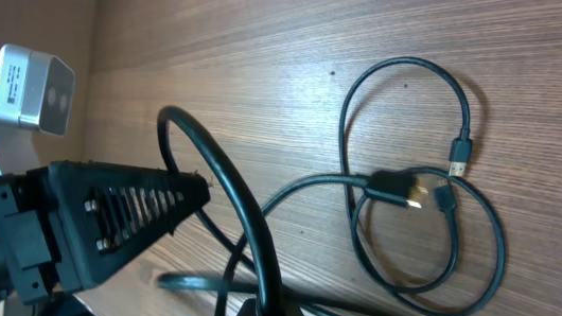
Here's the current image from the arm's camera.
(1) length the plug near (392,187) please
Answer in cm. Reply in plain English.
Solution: At its longest, the plug near (392,187) measures roughly 5.3 centimeters.
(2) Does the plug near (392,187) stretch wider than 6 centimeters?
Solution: No
